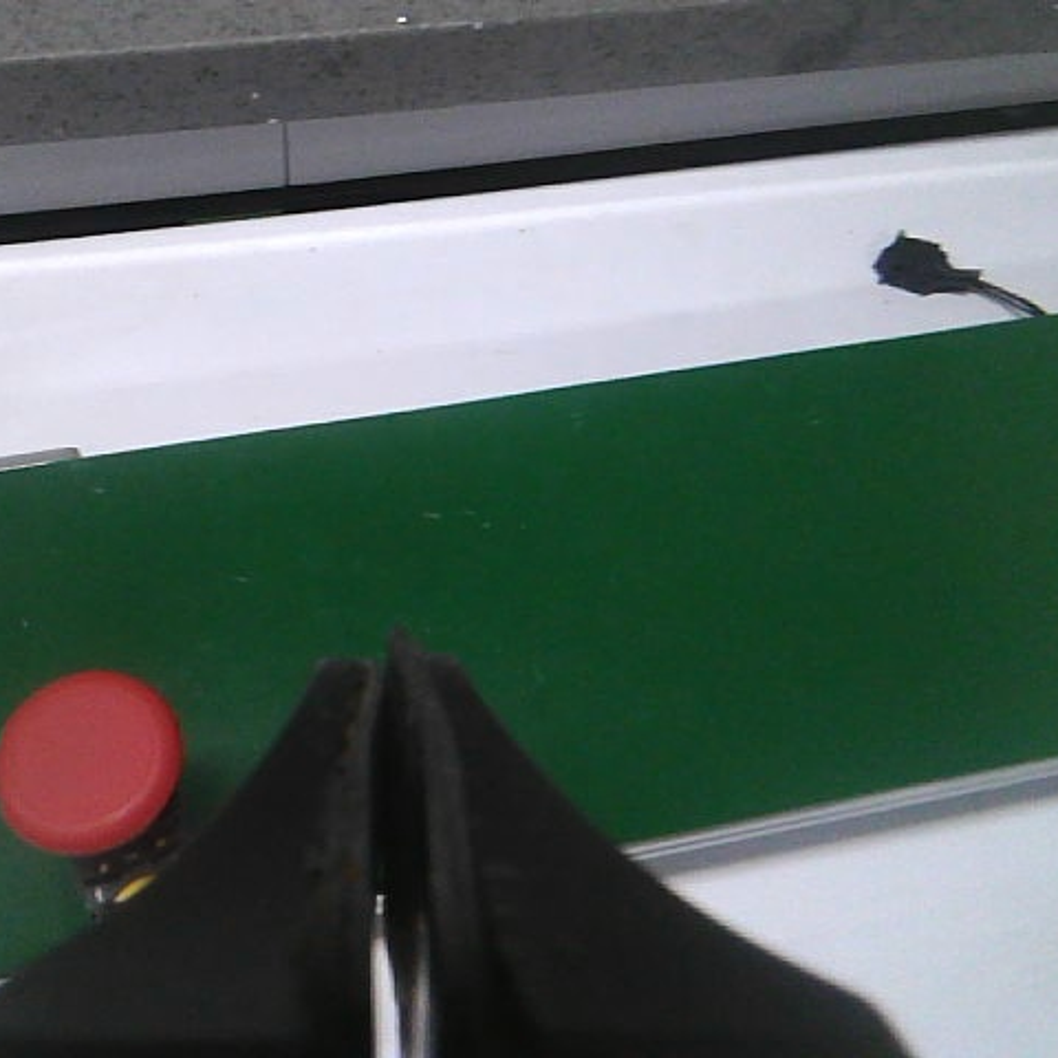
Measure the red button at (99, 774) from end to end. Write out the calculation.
Real span ≈ 4.0 cm
Opposite edges: (25, 701), (149, 824)
Span in pixels = √((149 - 25)² + (824 - 701)²) = 175 px
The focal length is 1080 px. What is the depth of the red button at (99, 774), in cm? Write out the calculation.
Distance = focal length · real span / span in pixels = 1080 · 4.0 / 175 = 24.7 cm
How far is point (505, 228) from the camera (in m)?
0.487
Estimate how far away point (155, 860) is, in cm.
25.2
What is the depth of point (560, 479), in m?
0.343
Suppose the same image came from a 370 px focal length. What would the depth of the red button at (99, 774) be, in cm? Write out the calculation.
Distance = focal length · real span / span in pixels = 370 · 4.0 / 175 = 8.5 cm
